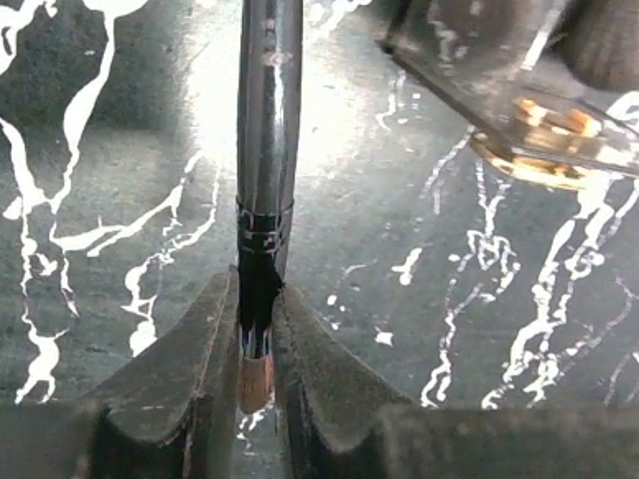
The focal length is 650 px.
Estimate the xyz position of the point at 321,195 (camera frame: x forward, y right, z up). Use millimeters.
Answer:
(219, 1, 15)

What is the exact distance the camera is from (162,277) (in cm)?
21.4

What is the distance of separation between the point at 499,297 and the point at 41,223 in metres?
0.182

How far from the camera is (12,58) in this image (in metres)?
0.162

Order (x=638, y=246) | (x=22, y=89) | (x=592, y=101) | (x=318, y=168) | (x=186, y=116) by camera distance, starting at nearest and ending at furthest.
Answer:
1. (x=22, y=89)
2. (x=186, y=116)
3. (x=318, y=168)
4. (x=592, y=101)
5. (x=638, y=246)

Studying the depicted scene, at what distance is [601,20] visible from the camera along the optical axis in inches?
7.84

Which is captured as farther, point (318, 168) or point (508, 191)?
point (508, 191)

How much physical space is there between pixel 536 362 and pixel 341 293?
11.5cm

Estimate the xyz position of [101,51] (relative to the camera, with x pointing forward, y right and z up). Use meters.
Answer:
(0.169, -0.059, 0.051)

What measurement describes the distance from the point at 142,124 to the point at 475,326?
0.546 feet

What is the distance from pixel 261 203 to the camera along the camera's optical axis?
128mm

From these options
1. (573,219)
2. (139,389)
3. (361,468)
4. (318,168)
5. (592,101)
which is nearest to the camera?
(361,468)

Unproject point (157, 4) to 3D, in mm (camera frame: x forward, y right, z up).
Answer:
(168, -44, 63)

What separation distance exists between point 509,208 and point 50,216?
165mm

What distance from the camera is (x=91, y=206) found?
192mm

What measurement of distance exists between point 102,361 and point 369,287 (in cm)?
10.1

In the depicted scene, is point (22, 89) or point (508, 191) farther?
point (508, 191)

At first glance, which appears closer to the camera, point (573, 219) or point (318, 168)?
point (318, 168)

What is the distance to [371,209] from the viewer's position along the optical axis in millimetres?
229

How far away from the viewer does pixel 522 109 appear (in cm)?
18.1

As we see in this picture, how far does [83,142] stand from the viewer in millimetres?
181

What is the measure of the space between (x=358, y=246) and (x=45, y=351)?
115 mm

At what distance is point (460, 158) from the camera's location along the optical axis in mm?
230
